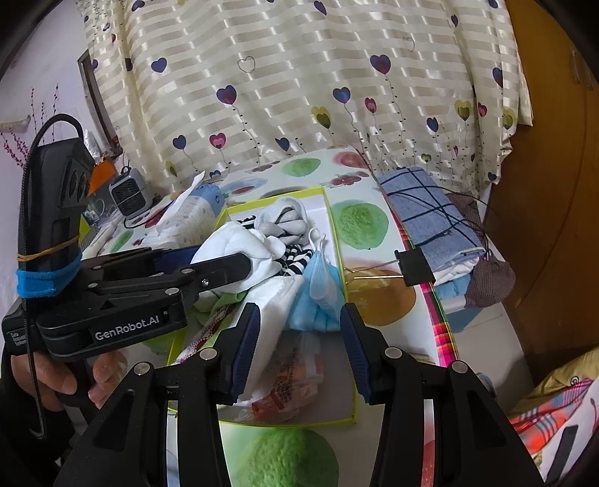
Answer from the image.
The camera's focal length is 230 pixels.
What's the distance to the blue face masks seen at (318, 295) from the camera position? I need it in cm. That's 15.8 cm.
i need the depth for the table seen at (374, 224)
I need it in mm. Its depth is about 277 mm.
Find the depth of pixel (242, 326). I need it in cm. Estimated at 9.6 cm.
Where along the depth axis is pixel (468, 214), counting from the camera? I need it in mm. I'd estimate 528 mm.
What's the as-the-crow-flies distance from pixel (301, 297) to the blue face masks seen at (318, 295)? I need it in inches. ~0.7 in
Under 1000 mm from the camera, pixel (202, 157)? yep
